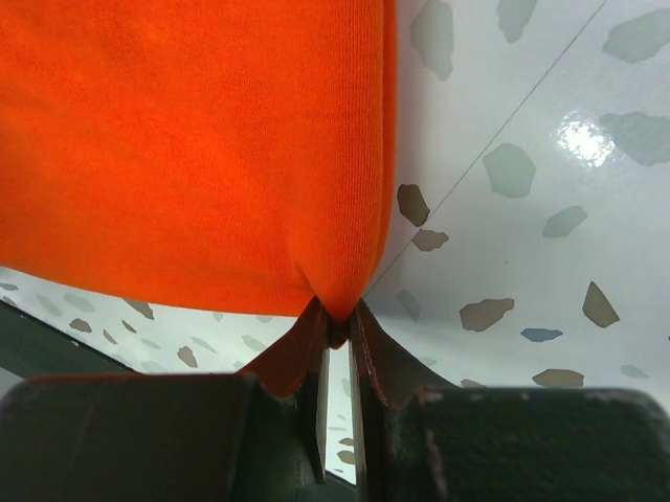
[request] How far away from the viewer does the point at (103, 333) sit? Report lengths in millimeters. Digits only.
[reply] 238
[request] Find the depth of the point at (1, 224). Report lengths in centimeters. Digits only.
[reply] 17
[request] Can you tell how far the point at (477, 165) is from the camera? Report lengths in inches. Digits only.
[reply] 4
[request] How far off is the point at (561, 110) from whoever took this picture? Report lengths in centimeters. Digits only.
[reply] 9
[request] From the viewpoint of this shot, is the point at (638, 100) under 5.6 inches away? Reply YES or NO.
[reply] YES
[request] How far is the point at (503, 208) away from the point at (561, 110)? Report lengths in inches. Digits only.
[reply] 1
